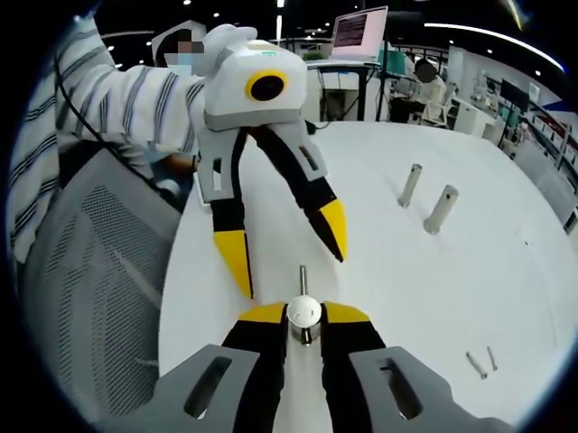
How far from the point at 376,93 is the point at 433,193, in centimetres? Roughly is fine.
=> Looks like 179 centimetres.
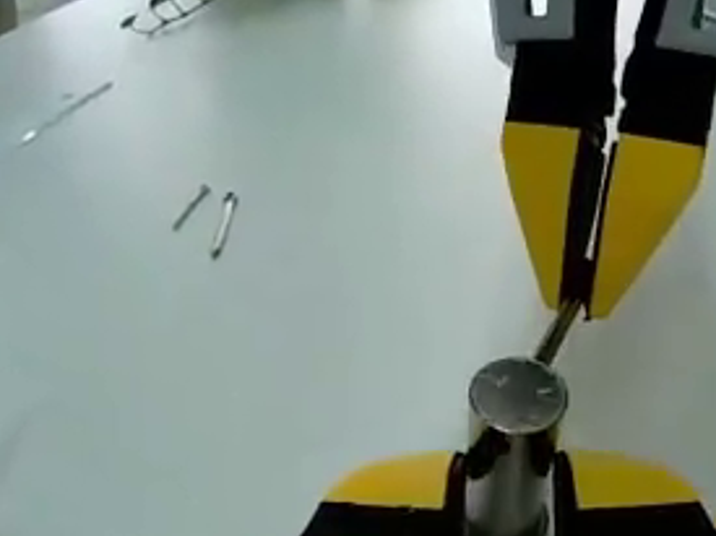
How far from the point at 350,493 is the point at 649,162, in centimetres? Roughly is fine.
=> Looks like 11 centimetres.
